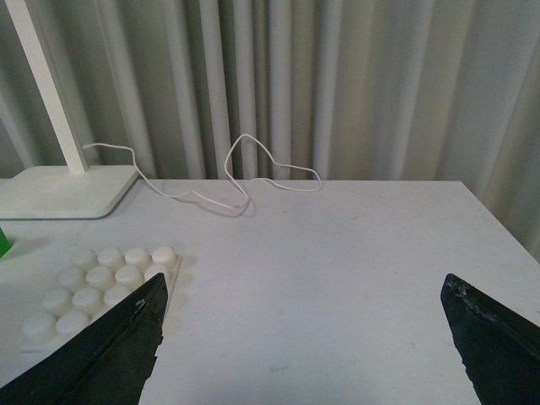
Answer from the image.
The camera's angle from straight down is 59°.
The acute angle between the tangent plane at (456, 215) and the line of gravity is 90°.
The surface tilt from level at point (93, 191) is 1°.
